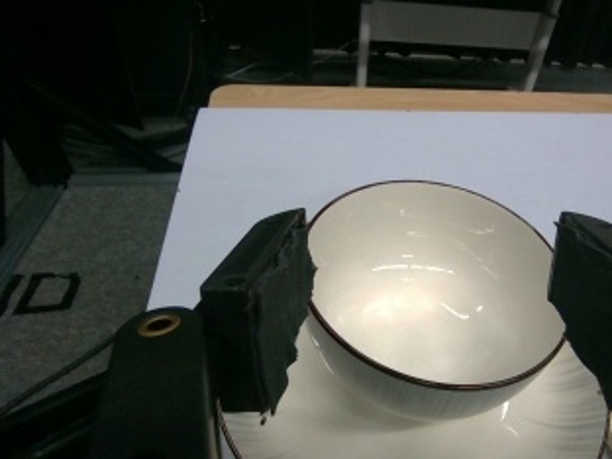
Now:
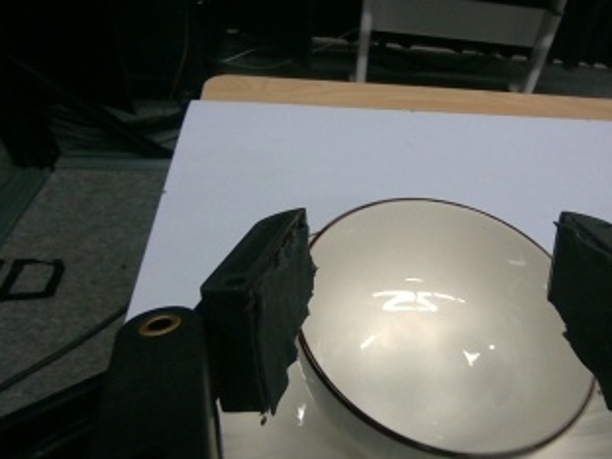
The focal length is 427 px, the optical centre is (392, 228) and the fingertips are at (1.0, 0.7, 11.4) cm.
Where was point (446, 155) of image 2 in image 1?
[440, 149]
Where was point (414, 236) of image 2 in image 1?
[407, 214]
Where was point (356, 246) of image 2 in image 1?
[353, 224]
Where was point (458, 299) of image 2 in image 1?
[447, 270]
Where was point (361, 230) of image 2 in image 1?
[357, 211]
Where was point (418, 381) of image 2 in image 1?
[416, 345]
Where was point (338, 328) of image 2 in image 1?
[341, 300]
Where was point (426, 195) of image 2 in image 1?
[419, 178]
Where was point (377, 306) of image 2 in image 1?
[375, 280]
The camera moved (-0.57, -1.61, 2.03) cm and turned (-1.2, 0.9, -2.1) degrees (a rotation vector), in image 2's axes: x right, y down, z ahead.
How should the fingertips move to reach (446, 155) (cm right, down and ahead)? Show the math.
Match in image 1: (440, 149)
Lens distortion: small, but the shift is too small to rely on once the turn is undone
Estimated depth ≈ 36.5 cm
Right of the camera = (x - centre x) * depth / focal length = (446 - 392) * 36.5 / 427 = 4.6 cm
Down from the camera = (y - centre y) * depth / focal length = (155 - 228) * 36.5 / 427 = -6.2 cm
From the fingertips = (right, down, depth) - fingertips = (4.6, -6.2, 36.5) - (1.0, 0.7, 11.4) = (3.6, -6.9, 25.1) cm
Would closing now pinch that exact spot? no
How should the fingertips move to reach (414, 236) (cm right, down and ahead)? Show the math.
Match in image 1: (407, 214)
Lens distortion: small
Without the rotation = (407, 214) rotated by (1.2, -0.9, 2.1) degrees = (401, 205)
Disparity in y = 205 - 236 = -31 px
Pixels from centre = 205 - 228 = -23 px
Depth = (focal length * move down - pixels from centre * move ahead) / disparity = (427 * (-1.61) - (-23) * 2.03) / (-31) = (-687.47 - (-46.69)) / (-31) = -640.78 / (-31) = 20.7 cm
Right of the camera = (x - centre x) * depth / focal length = (414 - 392) * 20.7 / 427 = 1.1 cm
Down from the camera = (y - centre y) * depth / focal length = (236 - 228) * 20.7 / 427 = 0.4 cm
From the fingertips = (right, down, depth) - fingertips = (1.1, 0.4, 20.7) - (1.0, 0.7, 11.4) = (0.1, -0.3, 9.3) cm
Would closing now pinch that exact spot? no
